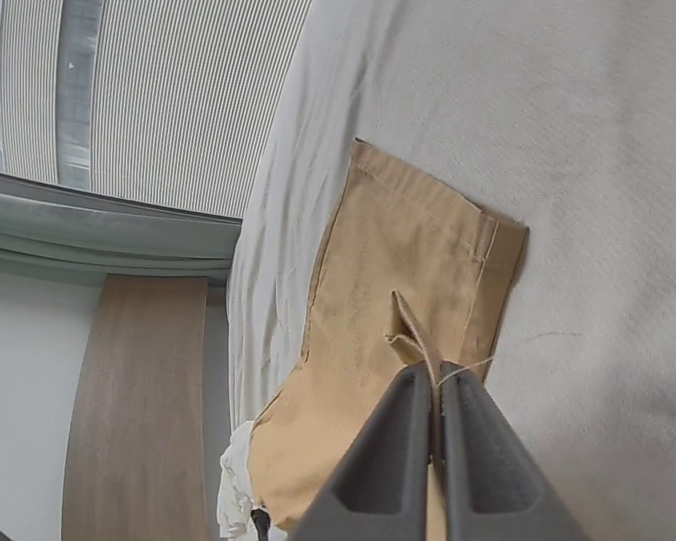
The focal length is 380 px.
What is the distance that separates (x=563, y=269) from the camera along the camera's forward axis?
13.8 centimetres

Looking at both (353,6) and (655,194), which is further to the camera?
(353,6)

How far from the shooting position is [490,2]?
0.177 metres

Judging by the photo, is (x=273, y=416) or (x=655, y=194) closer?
(x=655, y=194)

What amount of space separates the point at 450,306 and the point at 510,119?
10.2cm

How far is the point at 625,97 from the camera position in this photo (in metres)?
0.103

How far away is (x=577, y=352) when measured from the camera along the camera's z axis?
13.0 centimetres

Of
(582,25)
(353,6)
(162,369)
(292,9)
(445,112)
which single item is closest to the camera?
(582,25)

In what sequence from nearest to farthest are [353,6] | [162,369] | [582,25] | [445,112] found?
[582,25]
[445,112]
[353,6]
[162,369]

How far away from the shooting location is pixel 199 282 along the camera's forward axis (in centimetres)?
148.4

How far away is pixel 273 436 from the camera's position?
1.498 feet

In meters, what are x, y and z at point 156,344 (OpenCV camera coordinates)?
(-0.606, 0.260, 1.274)

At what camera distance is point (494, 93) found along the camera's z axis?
0.177m

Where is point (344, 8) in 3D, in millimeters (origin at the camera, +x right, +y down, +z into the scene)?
(-7, -395, 492)

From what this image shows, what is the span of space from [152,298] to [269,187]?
2.545 feet

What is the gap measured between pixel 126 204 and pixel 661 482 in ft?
5.113

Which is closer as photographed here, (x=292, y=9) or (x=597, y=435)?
(x=597, y=435)

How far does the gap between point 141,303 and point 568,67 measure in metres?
1.491

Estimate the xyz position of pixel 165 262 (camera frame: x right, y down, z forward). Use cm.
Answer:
(-63.4, -0.9, 139.3)

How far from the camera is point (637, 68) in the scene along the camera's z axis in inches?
3.76

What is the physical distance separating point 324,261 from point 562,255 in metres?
0.298

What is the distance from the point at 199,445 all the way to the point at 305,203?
2.945ft

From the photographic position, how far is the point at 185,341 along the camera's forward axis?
1.306m
